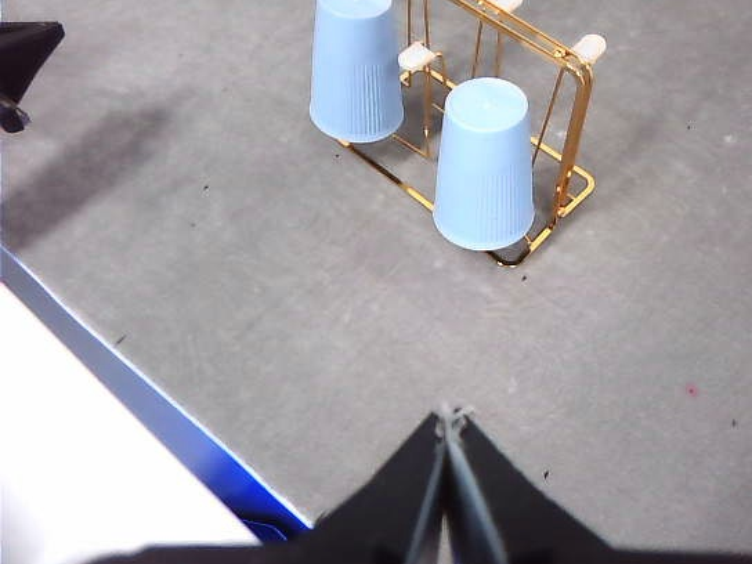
[request] If the image centre were the origin and the x-axis pointed left, would the gold cup rack seen at (492, 17)'s x value be negative or positive?
[reply] negative
[request] If you had to point to where the gold cup rack seen at (492, 17) isn't, would you point left or right of centre?
[reply] left
